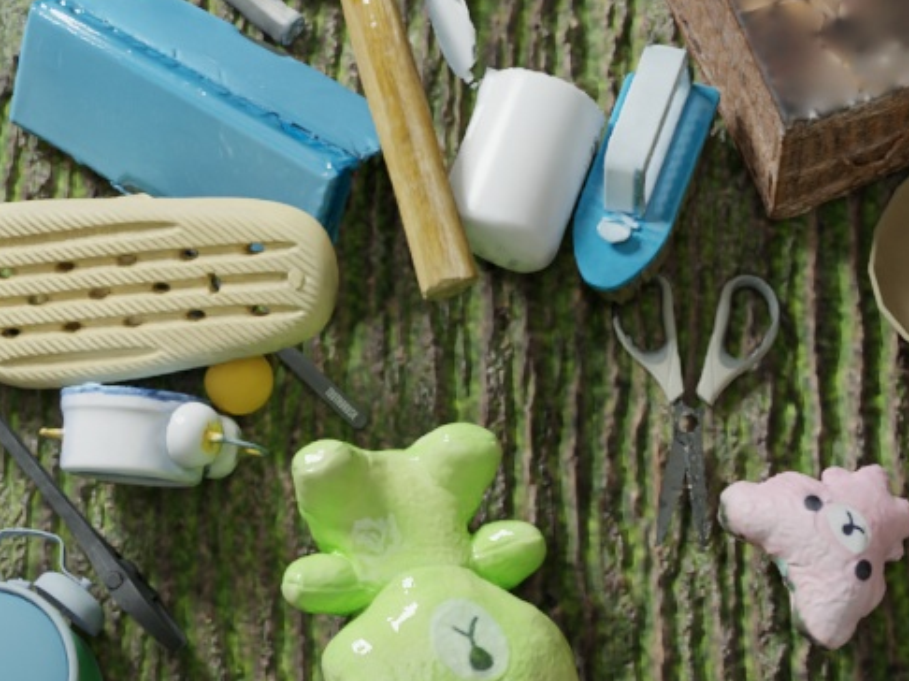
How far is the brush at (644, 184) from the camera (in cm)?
96.6
